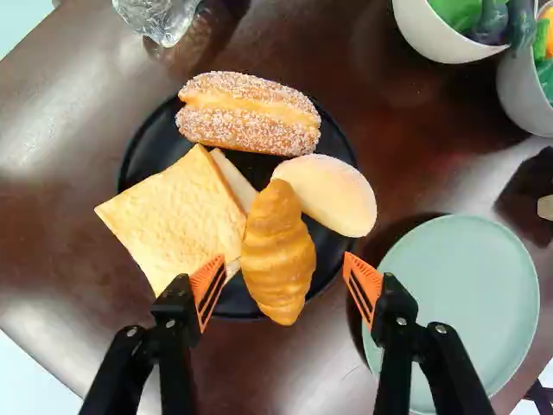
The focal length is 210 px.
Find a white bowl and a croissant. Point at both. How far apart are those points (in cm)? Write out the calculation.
White bowl: at (430, 36), depth: about 21.4 cm
Croissant: at (279, 259), depth: about 16.6 cm
Difference across the image: about 27.7 cm
Depth difference = 21.4 - 16.6 = 4.8 cm
Straight-line distance = sqrt(difference across the image^2 + depth difference^2) = sqrt(27.7^2 + 4.8^2) = 28.1 cm
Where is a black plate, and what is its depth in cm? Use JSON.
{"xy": [158, 144], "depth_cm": 21.2}
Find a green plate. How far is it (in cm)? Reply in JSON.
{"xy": [467, 270], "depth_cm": 26.2}
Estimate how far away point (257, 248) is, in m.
0.168
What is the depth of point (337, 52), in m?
0.246
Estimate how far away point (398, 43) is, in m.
0.255
